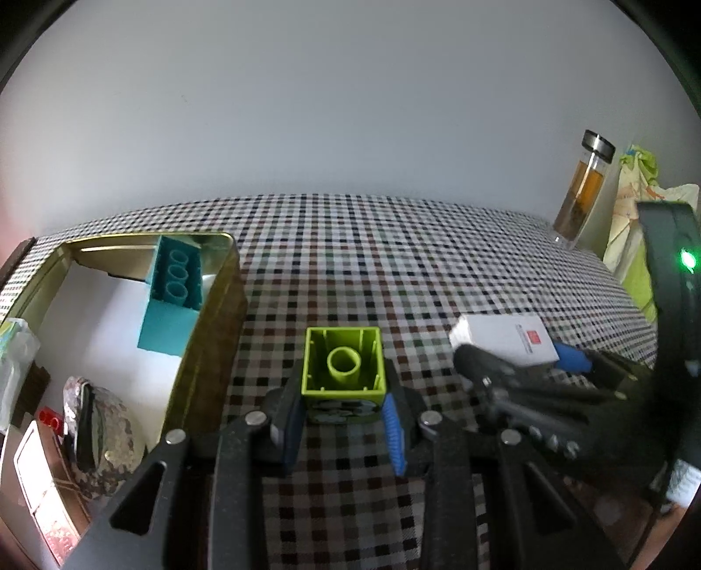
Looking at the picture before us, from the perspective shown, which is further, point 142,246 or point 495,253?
point 495,253

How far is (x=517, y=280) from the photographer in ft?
0.79

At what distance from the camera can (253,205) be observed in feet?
0.94

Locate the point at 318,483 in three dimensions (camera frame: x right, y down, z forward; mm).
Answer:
(-11, 87, 104)

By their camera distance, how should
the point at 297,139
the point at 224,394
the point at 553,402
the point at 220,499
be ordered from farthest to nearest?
1. the point at 297,139
2. the point at 224,394
3. the point at 553,402
4. the point at 220,499

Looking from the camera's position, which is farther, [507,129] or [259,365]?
[507,129]

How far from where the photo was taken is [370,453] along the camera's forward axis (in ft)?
0.39

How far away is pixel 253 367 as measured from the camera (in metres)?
0.15

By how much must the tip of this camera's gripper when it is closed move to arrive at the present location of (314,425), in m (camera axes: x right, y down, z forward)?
(-0.014, 0.030, -0.005)

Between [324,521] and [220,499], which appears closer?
[220,499]

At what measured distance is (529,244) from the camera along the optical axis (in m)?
0.31

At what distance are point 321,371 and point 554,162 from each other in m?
0.52

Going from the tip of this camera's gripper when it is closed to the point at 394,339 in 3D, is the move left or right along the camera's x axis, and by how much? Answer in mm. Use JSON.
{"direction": "right", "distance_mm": 34}

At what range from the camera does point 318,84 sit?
0.764 feet

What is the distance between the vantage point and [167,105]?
8.08 inches

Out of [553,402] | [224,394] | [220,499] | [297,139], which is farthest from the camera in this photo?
[297,139]

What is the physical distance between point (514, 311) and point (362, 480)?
0.622 feet

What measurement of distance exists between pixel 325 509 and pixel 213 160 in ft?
1.18

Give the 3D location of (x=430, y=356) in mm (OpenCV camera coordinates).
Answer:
(57, 37, 165)

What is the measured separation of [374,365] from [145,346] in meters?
0.12

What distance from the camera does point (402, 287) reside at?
8.25 inches

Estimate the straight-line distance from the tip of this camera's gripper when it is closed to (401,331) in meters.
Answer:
0.06

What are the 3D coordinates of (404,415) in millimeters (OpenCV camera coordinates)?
(20, 38, 80)

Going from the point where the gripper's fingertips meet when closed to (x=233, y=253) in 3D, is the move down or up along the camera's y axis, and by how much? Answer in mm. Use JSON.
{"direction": "up", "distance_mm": 61}

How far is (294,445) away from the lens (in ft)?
0.26

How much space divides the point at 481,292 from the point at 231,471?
0.23m

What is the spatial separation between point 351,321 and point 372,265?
0.220ft
